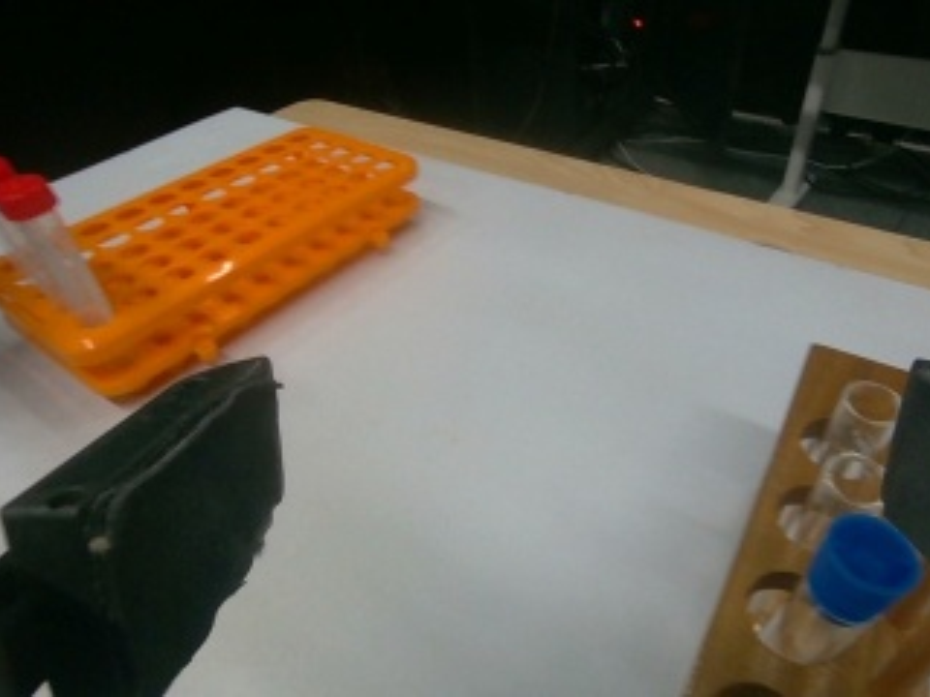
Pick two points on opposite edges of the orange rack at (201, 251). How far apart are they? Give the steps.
Actual span ≈ 23.5 cm
Opposite edges: (32, 340), (413, 174)
Span in pixels = √((413 − 32)² + (340 − 174)²) = 416 px
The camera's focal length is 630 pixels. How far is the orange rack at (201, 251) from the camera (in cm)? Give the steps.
Distance = focal length × actual span / span in pixels = 630 × 23.5 / 416 = 35.6 cm
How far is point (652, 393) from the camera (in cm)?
32.3
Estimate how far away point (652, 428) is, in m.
0.305
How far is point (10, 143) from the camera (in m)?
0.994
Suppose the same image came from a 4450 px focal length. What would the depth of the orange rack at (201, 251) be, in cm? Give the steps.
Distance = focal length × actual span / span in pixels = 4450 × 23.5 / 416 = 251.4 cm
